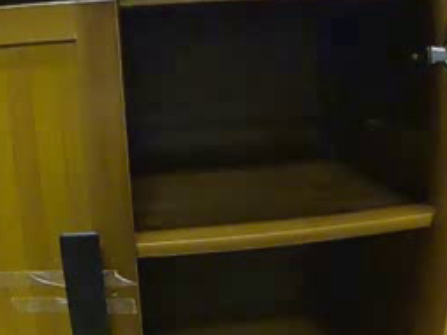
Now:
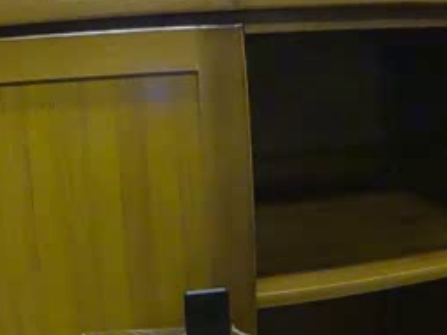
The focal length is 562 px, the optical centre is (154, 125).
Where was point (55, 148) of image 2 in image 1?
out of view
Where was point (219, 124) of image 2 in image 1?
[96, 86]
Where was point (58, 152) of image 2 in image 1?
out of view
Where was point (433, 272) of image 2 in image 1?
[317, 232]
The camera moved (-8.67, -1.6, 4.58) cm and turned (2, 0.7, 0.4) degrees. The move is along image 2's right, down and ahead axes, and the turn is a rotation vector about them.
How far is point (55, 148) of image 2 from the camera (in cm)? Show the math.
Same point in image 1: out of view, so can't triangulate
Estimated depth ≈ 34.6 cm
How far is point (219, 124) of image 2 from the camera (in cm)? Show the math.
Same point in image 1: (96, 86)
Lens distortion: too large to triangulate
Estimated depth ≈ 35.1 cm
